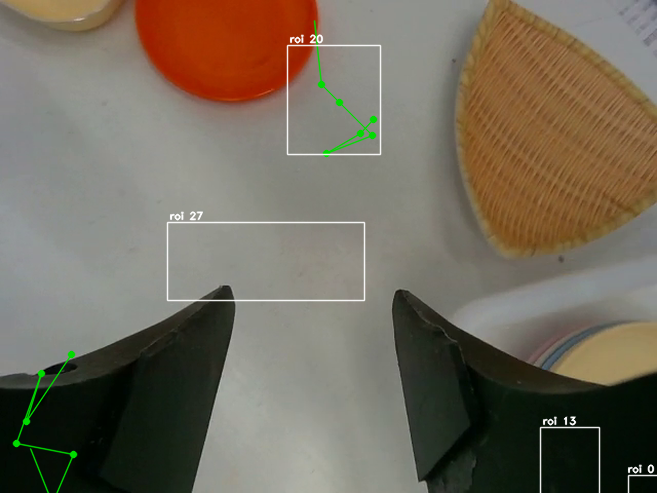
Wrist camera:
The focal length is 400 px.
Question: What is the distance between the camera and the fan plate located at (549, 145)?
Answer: It's 36 centimetres away.

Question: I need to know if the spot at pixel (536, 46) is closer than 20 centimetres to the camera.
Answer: No

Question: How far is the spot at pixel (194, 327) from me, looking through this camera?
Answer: I'd say 11 centimetres.

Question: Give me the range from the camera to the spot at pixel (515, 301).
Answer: The spot at pixel (515, 301) sits about 36 centimetres away.

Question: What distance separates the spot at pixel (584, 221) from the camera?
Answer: 35 centimetres from the camera.

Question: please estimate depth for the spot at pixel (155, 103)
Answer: Roughly 33 centimetres.

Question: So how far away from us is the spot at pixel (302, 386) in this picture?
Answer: 33 centimetres or so.

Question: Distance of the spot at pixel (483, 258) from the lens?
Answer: About 36 centimetres.

